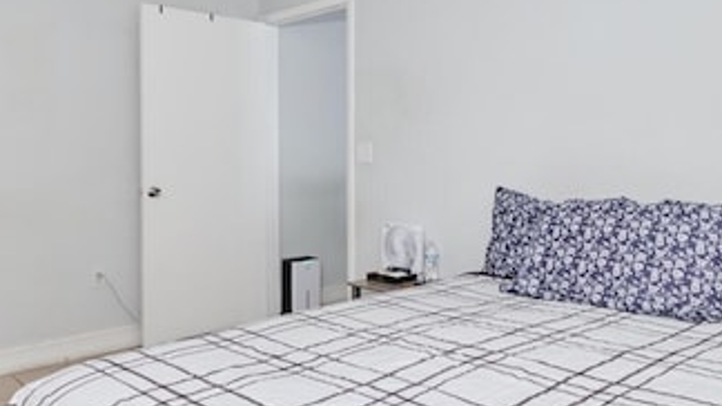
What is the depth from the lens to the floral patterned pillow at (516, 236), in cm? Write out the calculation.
Opposite edges: (523, 192), (496, 277)
True size across the line of sight ≈ 38.4 cm
Size in pixels = √((523 - 496)² + (277 - 192)²) = 89 px
Focal length ≈ 630 px
Depth = focal length · true size / size in pixels = 630 · 38.4 / 89 = 271.8 cm
